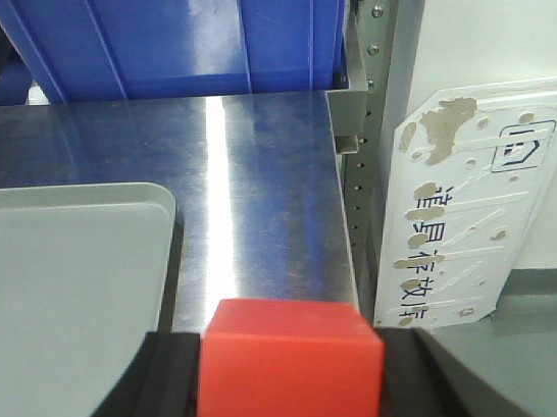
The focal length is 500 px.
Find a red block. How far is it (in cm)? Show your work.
Pixel: (290, 388)
Endpoints: (196, 392), (381, 400)
Span in the image = √((381 − 196)² + (400 − 392)²) = 185 px
Actual span ≈ 3.2 cm
Depth = focal length × actual span / span in the image = 500 × 3.2 / 185 = 8.6 cm
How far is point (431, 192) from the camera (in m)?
0.91
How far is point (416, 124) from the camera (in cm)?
80.8
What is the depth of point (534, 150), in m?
0.88
